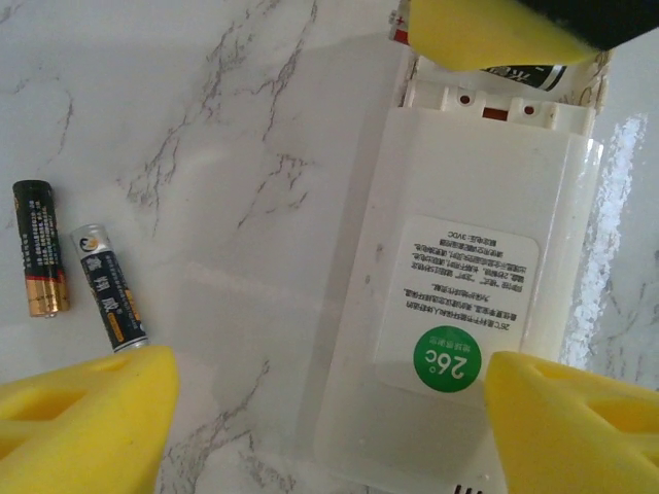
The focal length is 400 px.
Comparing how far the point at 656,254 and the counter seen at 207,124 are from the camera, the farther is the counter seen at 207,124.
The range from the camera to the point at 438,21 is 3.0 inches.
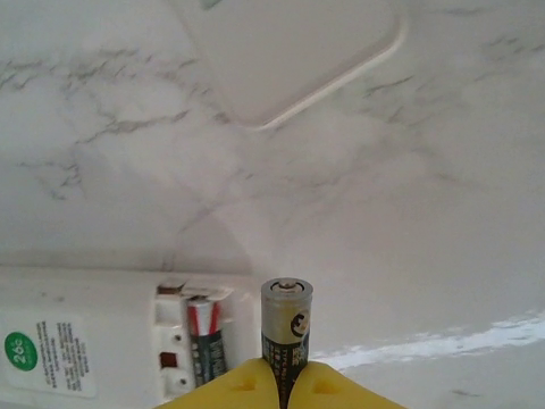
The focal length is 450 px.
Comparing how far the remote seen at 77,341 and the point at 419,125 are from the camera, the farther is the remote seen at 77,341.
The range from the camera to the point at 518,384 is 5.2 inches.
